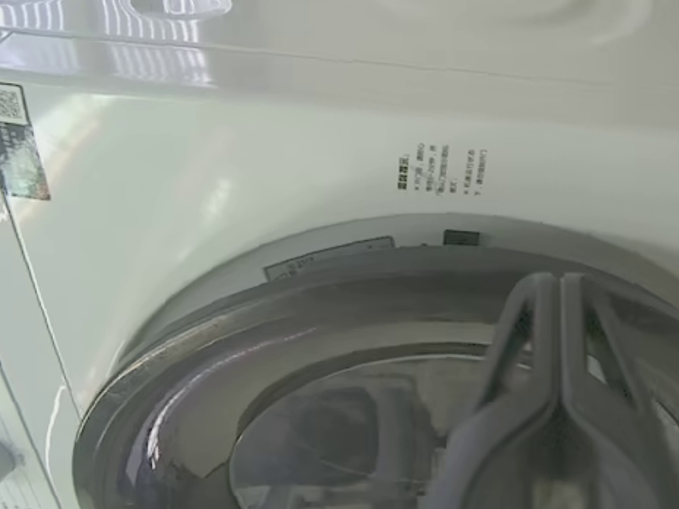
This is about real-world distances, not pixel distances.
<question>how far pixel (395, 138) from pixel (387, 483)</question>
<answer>0.295 m</answer>
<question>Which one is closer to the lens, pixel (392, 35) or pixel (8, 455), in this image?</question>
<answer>pixel (392, 35)</answer>
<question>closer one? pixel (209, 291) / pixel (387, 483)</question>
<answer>pixel (209, 291)</answer>
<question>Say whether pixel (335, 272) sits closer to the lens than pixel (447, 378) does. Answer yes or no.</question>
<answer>yes</answer>
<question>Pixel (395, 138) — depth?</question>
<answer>0.359 m</answer>
